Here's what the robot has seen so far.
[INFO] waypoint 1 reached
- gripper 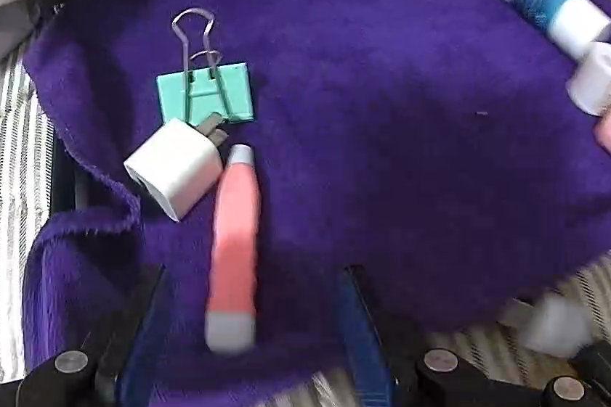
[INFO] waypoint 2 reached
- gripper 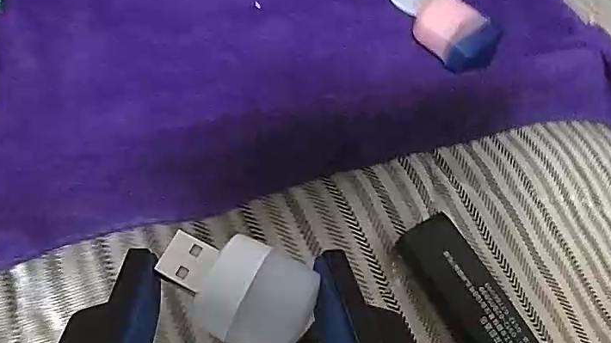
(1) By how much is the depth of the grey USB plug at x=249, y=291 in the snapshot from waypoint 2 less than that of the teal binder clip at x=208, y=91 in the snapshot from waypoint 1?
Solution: 3.8 in
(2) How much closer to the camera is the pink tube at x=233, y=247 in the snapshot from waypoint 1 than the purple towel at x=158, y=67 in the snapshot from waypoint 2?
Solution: 1.6 in
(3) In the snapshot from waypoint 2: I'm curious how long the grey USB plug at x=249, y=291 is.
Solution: 1.4 in
